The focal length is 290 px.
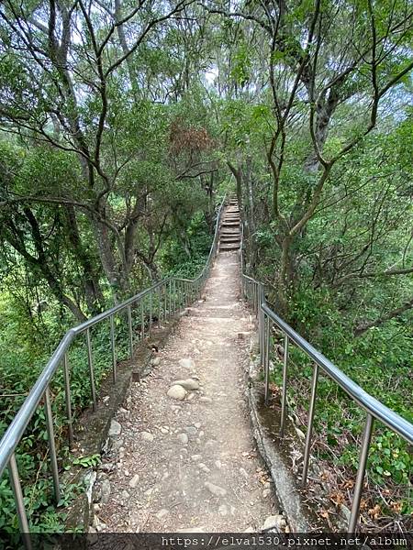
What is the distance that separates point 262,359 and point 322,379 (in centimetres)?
77

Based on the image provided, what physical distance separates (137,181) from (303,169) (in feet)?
9.46

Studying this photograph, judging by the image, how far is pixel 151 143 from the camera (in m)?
4.45

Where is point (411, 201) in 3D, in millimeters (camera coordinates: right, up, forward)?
(3629, 1307, 5062)

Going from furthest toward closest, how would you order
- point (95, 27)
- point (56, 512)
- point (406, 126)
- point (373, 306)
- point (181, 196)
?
point (181, 196)
point (373, 306)
point (95, 27)
point (406, 126)
point (56, 512)

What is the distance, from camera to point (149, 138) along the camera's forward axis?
4250mm

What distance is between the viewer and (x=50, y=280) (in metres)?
5.93

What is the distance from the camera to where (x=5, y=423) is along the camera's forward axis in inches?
73.7

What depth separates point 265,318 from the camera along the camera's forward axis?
2846mm

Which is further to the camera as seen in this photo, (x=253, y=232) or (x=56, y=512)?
(x=253, y=232)

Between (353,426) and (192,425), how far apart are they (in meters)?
1.28

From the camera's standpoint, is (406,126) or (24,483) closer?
(24,483)

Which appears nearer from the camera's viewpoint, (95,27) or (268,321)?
(268,321)

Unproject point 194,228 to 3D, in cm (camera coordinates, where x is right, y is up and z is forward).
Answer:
(-68, 254, 1570)

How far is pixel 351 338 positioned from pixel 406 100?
4.52 meters

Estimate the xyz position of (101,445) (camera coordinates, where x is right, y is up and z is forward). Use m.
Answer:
(-0.72, -1.18, 1.97)

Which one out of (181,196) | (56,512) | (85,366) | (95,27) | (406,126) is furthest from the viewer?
(181,196)

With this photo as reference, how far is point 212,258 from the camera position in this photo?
45.2ft

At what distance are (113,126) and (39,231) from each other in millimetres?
2867

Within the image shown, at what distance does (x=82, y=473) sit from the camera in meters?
1.69

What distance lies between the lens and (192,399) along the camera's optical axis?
9.18 ft

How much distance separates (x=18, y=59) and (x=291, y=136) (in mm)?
5112

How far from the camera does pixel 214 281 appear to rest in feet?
38.6
